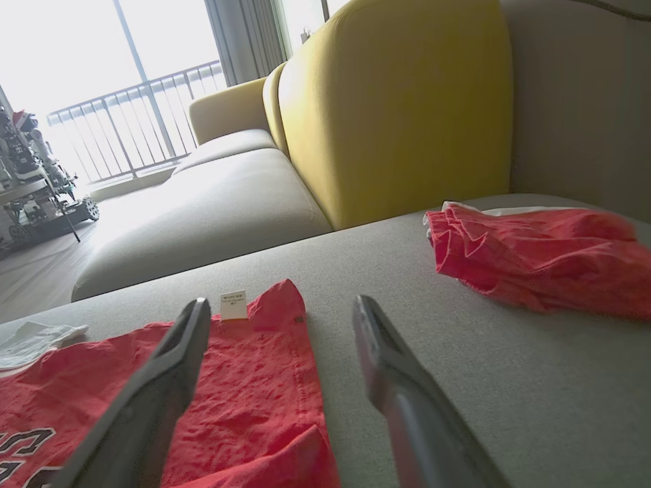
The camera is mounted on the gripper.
What is the depth value of the yellow backrest at (390, 99)? No need to be exact.
0.6 meters.

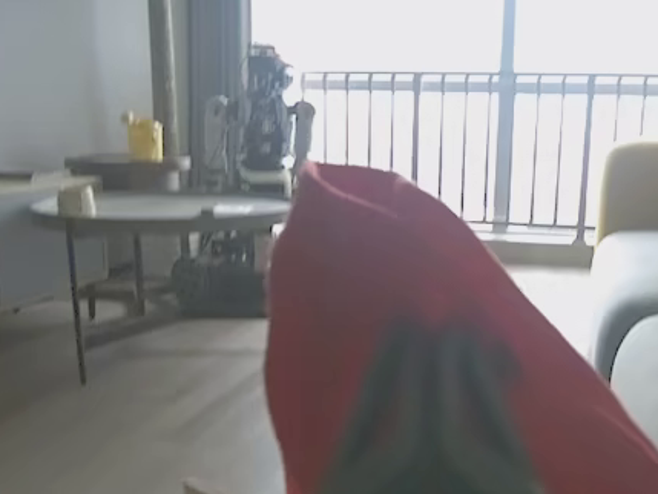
What is the depth value of the point at (103, 418)? No need to be exact.
1.9 meters.

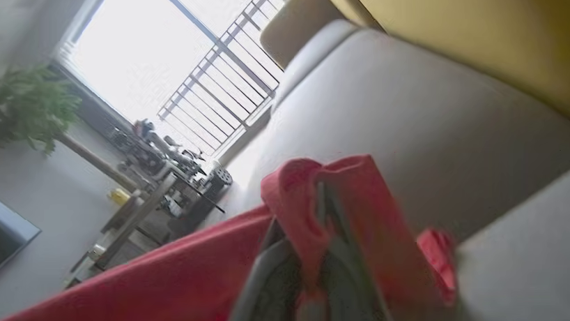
What is the depth value of the point at (197, 72)? No need to be exact.
3.8 meters.

